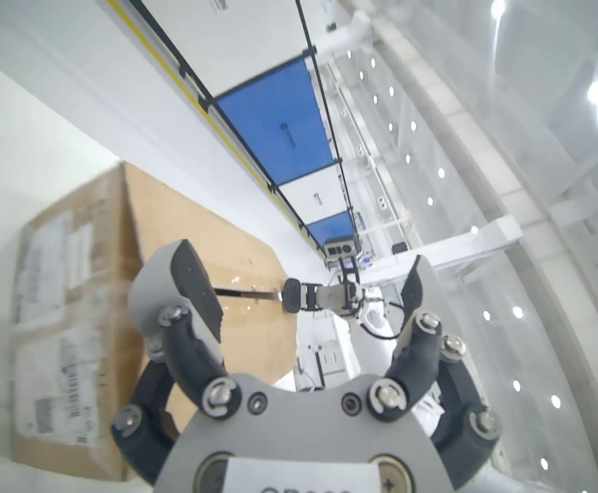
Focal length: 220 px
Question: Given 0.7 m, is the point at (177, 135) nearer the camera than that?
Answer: No.

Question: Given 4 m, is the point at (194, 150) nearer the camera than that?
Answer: Yes.

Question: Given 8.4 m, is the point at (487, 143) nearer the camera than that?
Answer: Yes.

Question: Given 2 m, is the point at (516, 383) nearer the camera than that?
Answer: No.

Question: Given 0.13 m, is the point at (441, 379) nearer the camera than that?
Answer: Yes.

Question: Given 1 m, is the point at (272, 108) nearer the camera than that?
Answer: No.

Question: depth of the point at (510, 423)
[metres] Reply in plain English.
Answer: It's about 4.77 m away.

